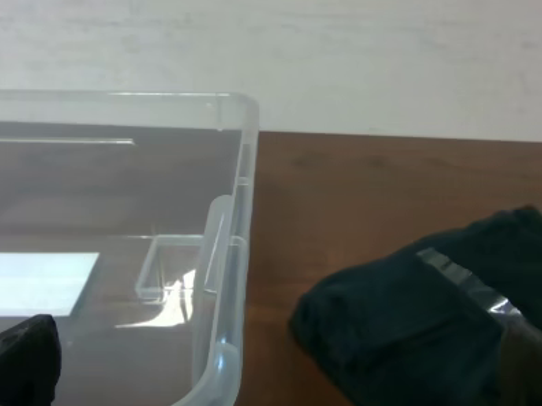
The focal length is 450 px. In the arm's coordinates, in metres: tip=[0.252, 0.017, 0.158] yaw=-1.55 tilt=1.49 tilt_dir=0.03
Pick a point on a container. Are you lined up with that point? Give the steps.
Container: pixel (41, 202)
Going straight down, the gripper lands: below the image
Gap right in the image ≈ -0.204 m
Gap up in the image ≈ 0.256 m
Image right, in the arm's axes = (cos(yaw), sin(yaw)) = (cos(-1.55), sin(-1.55)) = (0.021, -1.000)
Image up, in the arm's axes = (-sin(yaw), cos(yaw)) = (1.000, 0.021)
Move = gap right × image right + gap up × image up = -0.204 × (0.021, -1.000) + 0.256 × (1.000, 0.021) = (0.252, 0.209) m
New position = tip + move = (0.252, 0.017) + (0.252, 0.209) = (0.504, 0.226) m
Length of the move = √(0.252² + 0.209²) = 0.327 m
Lined up (within 0.02 m)? 0.327 ≥ 0.02, so no
